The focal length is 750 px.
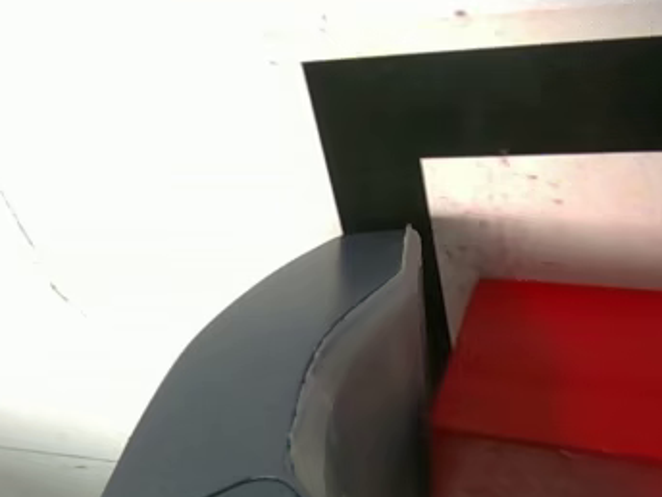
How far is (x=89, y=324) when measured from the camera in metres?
0.189

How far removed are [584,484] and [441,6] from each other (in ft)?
0.248

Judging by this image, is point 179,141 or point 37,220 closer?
point 179,141

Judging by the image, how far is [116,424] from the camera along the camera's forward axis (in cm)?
21.0

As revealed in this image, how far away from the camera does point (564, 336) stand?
4.86 inches

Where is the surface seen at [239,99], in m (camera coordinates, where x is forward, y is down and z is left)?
(0.138, -0.026, 0.016)

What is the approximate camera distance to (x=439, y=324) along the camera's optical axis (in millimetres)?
151

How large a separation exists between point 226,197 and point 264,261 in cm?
1.5

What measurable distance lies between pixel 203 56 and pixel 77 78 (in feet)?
0.092

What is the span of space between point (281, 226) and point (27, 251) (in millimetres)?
67

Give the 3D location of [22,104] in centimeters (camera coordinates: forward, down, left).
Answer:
(15.7, -2.8, 6.0)

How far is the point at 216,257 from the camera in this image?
162mm

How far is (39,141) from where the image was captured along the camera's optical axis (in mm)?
161

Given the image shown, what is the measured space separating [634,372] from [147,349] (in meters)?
0.118

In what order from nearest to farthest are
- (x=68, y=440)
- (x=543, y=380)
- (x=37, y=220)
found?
(x=543, y=380)
(x=37, y=220)
(x=68, y=440)

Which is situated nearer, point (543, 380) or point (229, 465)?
point (229, 465)

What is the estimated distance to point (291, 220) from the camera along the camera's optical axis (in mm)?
149

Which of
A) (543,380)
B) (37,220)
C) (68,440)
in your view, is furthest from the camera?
(68,440)

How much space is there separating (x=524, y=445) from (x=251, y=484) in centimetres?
5.0

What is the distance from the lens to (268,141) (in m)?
0.141

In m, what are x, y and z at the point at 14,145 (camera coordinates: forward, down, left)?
(0.164, -0.021, 0.065)

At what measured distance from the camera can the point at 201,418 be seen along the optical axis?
0.084 metres

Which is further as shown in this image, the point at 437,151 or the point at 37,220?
the point at 37,220
